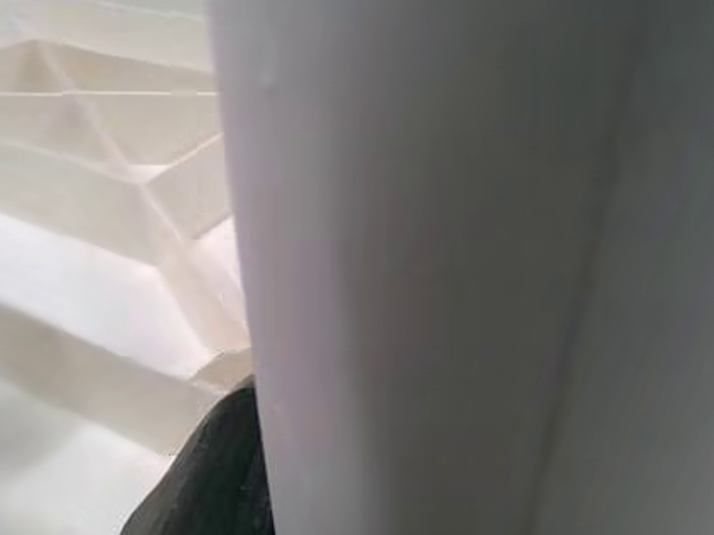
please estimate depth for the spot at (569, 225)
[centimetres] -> 4.5
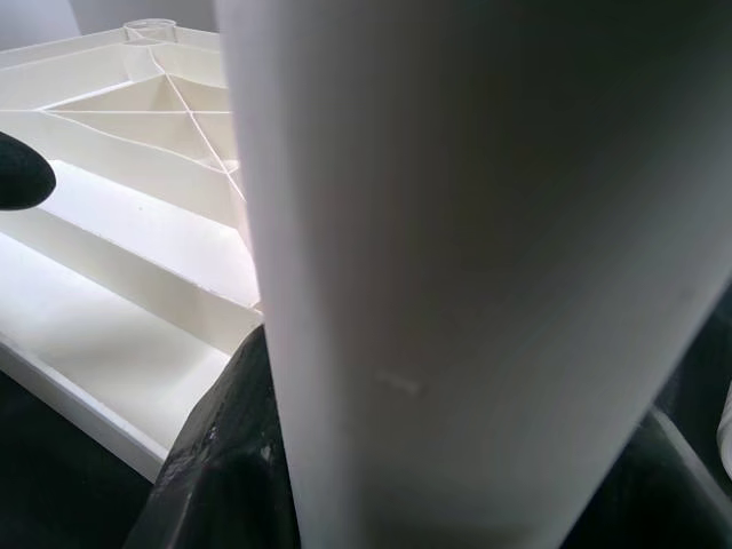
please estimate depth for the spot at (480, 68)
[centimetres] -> 3.9
